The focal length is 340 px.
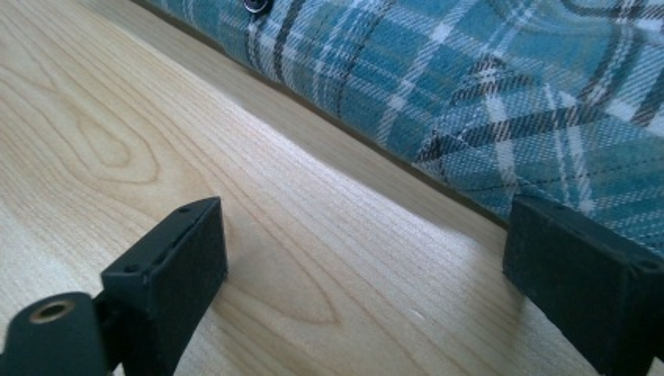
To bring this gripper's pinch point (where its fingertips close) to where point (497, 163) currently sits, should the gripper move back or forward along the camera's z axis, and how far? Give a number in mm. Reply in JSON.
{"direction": "back", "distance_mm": 21}

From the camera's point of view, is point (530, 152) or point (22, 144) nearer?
point (530, 152)

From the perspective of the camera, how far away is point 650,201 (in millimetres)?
81

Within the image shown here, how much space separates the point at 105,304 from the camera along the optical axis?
0.190 feet

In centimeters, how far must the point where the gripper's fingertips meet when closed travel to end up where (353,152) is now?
2.4

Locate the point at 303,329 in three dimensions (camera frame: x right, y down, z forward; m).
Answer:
(-0.008, 0.041, 0.098)

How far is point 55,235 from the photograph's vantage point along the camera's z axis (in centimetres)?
11.2

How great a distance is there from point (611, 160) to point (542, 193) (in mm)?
17

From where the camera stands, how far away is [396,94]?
0.098 metres

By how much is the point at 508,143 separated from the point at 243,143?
89 millimetres

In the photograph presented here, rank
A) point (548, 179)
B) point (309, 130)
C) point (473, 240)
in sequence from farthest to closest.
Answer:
1. point (309, 130)
2. point (473, 240)
3. point (548, 179)

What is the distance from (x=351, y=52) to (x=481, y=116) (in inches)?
1.64

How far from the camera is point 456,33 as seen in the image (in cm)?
9.6

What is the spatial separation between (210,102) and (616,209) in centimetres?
13.8

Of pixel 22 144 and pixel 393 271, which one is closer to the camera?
pixel 393 271

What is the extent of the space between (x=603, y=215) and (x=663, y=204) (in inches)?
0.46

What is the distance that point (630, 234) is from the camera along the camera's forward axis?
0.273 feet

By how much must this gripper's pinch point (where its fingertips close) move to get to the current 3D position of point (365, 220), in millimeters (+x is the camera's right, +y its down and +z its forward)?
(3, 4, 1)

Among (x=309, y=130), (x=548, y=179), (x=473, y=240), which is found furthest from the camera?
(x=309, y=130)

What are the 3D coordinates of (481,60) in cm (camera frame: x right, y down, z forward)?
(4.1, -3.5, 9.3)

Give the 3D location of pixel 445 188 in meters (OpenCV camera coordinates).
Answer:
(0.040, 0.000, 0.119)

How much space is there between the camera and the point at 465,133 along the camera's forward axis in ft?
0.306

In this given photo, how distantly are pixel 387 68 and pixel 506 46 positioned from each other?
34mm

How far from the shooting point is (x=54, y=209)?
0.117 metres

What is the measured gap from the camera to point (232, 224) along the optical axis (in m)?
0.113

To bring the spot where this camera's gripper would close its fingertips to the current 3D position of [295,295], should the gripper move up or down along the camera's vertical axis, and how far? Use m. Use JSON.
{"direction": "down", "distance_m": 0.026}

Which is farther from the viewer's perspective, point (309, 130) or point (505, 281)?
point (309, 130)
